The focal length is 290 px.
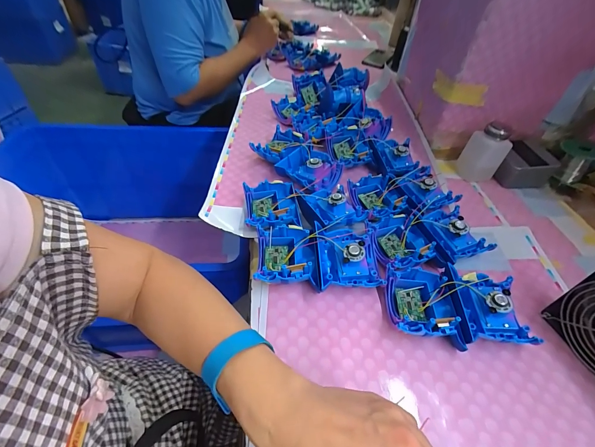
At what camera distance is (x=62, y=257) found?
19.2 cm

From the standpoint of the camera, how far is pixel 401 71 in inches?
27.62

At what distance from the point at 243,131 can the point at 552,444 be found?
642mm

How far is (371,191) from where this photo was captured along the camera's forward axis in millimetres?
484

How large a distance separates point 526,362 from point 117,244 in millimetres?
443

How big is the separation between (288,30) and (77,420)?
108.5cm

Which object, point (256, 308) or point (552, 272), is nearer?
point (256, 308)

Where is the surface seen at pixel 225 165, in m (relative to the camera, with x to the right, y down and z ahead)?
(-0.132, -0.107, 0.539)

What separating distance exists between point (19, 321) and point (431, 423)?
1.110 feet

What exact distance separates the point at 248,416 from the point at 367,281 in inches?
8.61

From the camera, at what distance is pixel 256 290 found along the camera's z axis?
37.0cm

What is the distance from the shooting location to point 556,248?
452mm

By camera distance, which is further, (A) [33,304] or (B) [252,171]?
(B) [252,171]

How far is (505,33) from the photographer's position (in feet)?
1.42

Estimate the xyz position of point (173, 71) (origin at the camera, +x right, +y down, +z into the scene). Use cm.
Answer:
(-33.0, -40.3, 78.1)

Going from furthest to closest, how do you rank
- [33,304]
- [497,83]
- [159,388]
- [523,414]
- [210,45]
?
1. [210,45]
2. [497,83]
3. [159,388]
4. [523,414]
5. [33,304]

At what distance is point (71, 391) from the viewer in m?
0.19

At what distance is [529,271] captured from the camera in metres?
0.42

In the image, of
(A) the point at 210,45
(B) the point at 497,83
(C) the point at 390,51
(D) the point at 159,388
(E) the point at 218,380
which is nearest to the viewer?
(E) the point at 218,380

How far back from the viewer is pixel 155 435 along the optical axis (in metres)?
0.31

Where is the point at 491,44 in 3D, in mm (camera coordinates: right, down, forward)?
(294, -270, 445)

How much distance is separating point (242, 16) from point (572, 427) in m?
1.33

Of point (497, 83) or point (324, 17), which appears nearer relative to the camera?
point (497, 83)
